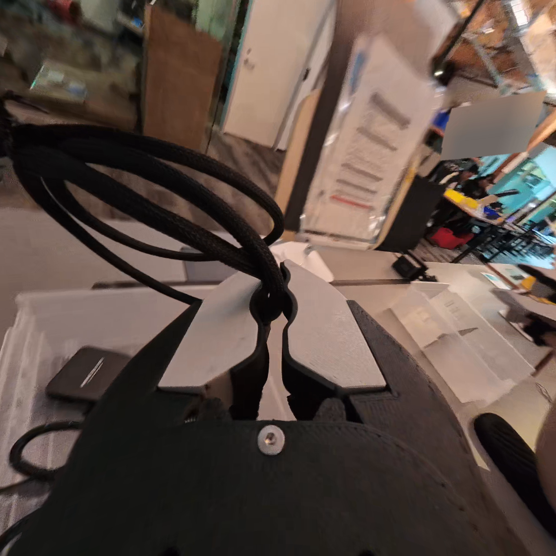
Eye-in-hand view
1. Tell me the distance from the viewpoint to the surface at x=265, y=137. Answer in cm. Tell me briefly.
The surface at x=265, y=137 lies at roughly 393.3 cm from the camera.
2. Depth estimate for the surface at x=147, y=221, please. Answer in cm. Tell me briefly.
From the viewpoint of this photo, the surface at x=147, y=221 is 6.9 cm away.
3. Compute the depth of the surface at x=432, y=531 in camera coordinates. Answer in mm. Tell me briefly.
Relative to the camera, the surface at x=432, y=531 sits at a depth of 39 mm.
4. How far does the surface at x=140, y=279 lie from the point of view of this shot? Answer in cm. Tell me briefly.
The camera is separated from the surface at x=140, y=279 by 16.6 cm.
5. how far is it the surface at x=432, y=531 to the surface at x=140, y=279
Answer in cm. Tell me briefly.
A string stretched from the surface at x=432, y=531 to the surface at x=140, y=279 would measure 18.2 cm.
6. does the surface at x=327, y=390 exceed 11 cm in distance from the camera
No
